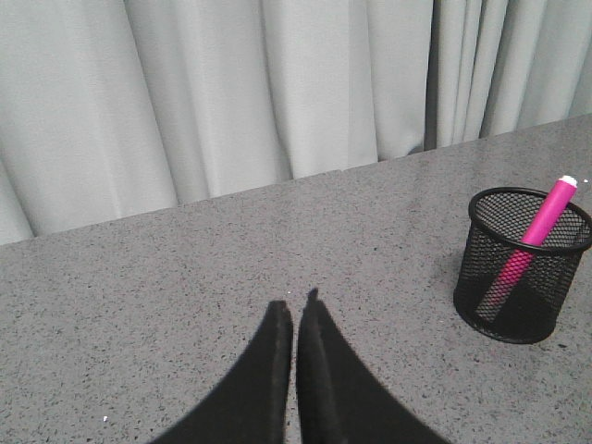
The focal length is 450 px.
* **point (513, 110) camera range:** 71.5 centimetres.
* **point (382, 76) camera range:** 63.0 centimetres.
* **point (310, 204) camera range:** 55.3 centimetres.
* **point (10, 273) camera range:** 45.7 centimetres.
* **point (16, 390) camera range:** 34.1 centimetres.
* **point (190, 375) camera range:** 35.0 centimetres.
